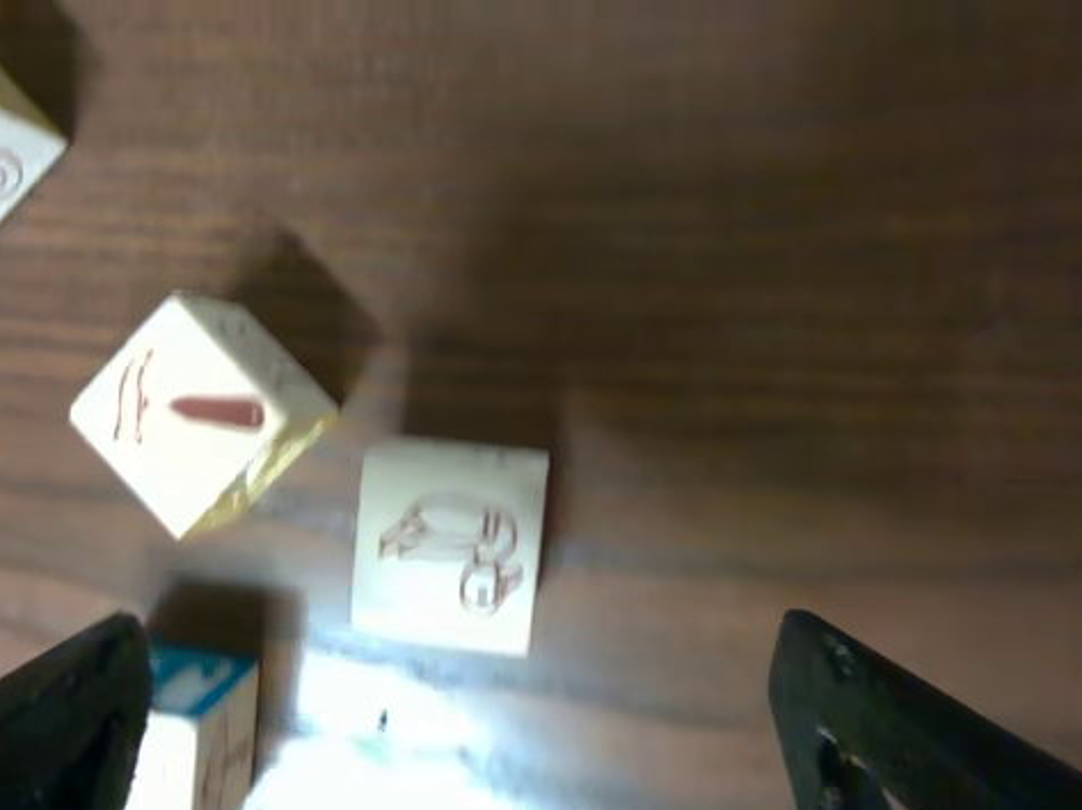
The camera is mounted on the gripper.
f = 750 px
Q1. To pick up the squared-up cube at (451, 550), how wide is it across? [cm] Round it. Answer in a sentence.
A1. Width-wise, the squared-up cube at (451, 550) comes in at 3 cm.

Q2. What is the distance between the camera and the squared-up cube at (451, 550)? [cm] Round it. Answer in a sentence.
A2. From the viewpoint of this photo, the squared-up cube at (451, 550) is 12 cm away.

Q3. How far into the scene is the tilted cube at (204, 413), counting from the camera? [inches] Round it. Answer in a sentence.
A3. The estimated depth of the tilted cube at (204, 413) from the camera is 5 in.

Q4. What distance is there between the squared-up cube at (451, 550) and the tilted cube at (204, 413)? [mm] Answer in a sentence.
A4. The squared-up cube at (451, 550) and the tilted cube at (204, 413) are 48 mm apart.

